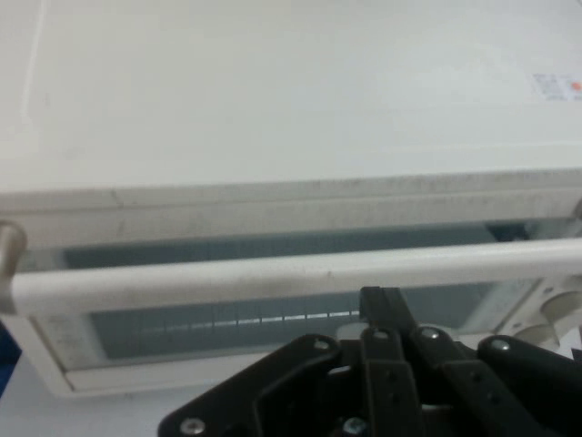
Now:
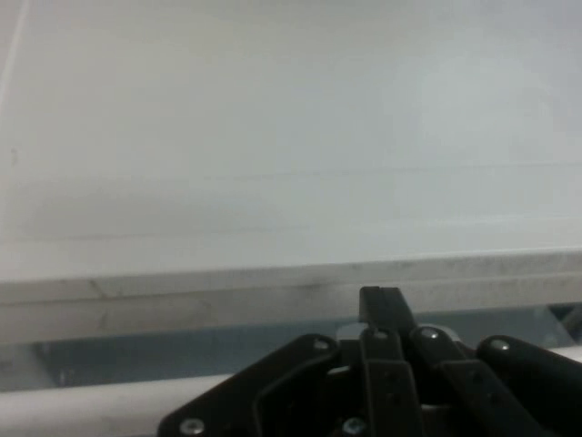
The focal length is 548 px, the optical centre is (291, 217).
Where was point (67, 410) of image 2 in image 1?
[97, 283]
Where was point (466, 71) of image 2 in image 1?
[417, 33]
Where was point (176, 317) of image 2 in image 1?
[178, 226]
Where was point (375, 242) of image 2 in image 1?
[334, 164]
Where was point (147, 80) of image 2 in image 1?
[150, 41]
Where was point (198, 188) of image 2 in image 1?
[194, 124]
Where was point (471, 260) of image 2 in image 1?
[410, 178]
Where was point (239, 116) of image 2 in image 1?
[226, 69]
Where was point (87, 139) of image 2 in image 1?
[103, 87]
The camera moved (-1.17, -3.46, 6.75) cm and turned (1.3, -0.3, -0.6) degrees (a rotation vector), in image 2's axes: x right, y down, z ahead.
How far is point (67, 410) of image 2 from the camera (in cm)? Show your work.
Match in image 1: (97, 283)
Lens distortion: small
Corrected for the turn = (97, 283) rotated by (-1.3, 0.3, 0.6) degrees = (99, 293)
Disparity in y = 293 − 410 = -117 px
Pixels from centre = 293 − 217 = 76 px
Depth = (focal length × move down − pixels from centre × move ahead) ÷ disparity = (548 × (-3.46) − 76 × 6.75) ÷ (-117) = (-1896.08 − 513) ÷ (-117) = -2409.08 ÷ (-117) = 20.6 cm
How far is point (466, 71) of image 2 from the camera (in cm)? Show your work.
Match in image 1: (417, 33)
Lens distortion: small
Corrected for the turn = (417, 33) rotated by (-1.3, 0.3, 0.6) degrees = (421, 48)
Disparity in x = 421 − 466 = -45 px
Pixels from centre = 421 − 291 = 130 px
Depth = (focal length × move right − pixels from centre × move ahead) ÷ disparity = (548 × (-1.17) − 130 × 6.75) ÷ (-45) = (-641.16 − 877.5) ÷ (-45) = -1518.66 ÷ (-45) = 33.7 cm
